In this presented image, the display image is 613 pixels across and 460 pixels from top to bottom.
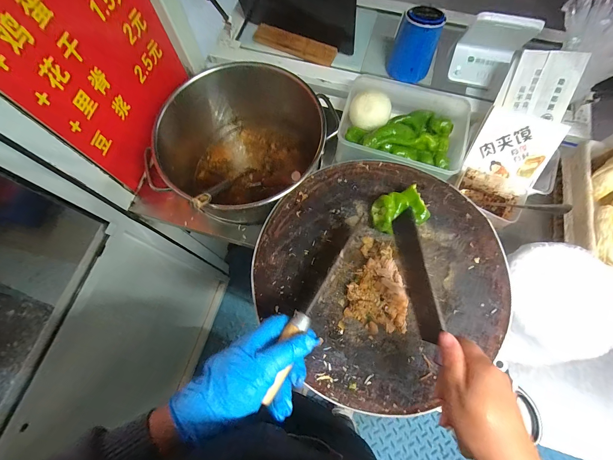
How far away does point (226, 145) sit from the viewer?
723 millimetres

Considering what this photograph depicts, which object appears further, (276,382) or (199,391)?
(276,382)

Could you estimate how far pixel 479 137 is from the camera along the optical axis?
22.07 inches

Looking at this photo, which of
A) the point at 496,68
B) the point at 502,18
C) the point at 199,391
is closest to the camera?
the point at 199,391

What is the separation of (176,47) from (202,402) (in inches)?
27.58

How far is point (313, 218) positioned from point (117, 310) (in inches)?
23.14

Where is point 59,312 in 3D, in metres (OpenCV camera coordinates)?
(-0.476, 0.159, 0.541)

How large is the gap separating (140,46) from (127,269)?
1.573 ft

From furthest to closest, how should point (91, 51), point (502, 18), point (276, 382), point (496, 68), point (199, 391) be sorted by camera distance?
point (496, 68), point (502, 18), point (91, 51), point (276, 382), point (199, 391)

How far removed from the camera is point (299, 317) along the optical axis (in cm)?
30.7

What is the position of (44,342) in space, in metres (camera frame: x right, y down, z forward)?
(-0.491, 0.211, 0.528)

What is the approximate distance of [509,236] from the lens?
1.812 feet

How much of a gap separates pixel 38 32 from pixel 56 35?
0.03m

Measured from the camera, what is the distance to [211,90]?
24.79 inches

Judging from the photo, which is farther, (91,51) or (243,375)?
(91,51)

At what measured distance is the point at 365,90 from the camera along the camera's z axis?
0.60m

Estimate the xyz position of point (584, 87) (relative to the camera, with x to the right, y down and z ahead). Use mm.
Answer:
(583, -299, 590)

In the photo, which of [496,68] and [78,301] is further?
[496,68]

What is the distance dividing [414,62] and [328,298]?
54.4cm

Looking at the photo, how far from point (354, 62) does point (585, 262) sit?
611 millimetres

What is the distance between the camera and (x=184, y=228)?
798 millimetres

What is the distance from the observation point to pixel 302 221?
1.492 ft

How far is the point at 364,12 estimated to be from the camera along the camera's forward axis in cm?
72.0
